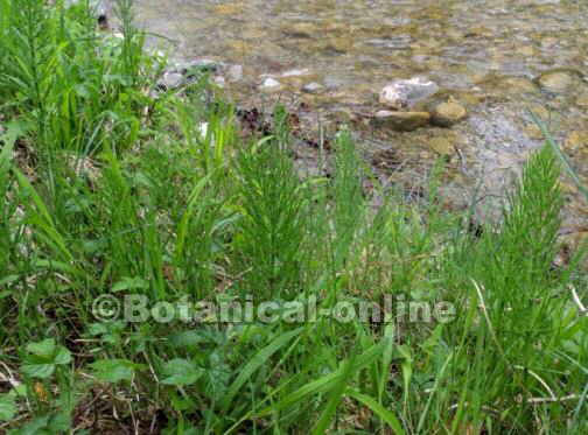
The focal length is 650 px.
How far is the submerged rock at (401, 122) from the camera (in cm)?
403.9
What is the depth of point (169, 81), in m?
3.939
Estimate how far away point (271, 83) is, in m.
4.555
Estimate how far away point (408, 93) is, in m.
4.324
